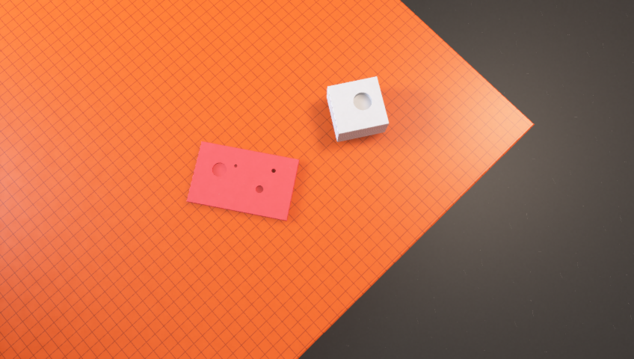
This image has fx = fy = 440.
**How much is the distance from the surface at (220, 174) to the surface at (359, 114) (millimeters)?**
221

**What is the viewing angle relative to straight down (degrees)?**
11

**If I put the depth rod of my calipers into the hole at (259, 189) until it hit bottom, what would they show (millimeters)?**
5

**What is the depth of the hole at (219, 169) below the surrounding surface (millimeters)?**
3

